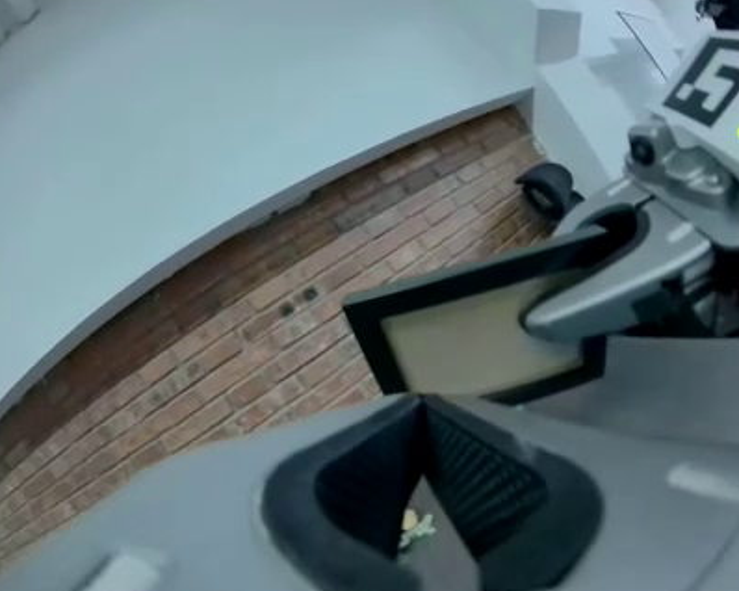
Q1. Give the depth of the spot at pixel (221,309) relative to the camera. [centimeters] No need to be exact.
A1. Approximately 71 centimeters

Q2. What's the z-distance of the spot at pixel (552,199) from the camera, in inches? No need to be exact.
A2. Approximately 25 inches

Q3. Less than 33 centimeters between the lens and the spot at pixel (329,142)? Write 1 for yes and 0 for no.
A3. 0

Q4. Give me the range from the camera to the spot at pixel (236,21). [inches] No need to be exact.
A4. Approximately 23 inches

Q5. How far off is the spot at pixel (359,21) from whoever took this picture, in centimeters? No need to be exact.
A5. Approximately 66 centimeters

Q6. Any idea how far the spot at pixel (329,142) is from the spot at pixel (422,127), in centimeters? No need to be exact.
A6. Approximately 28 centimeters

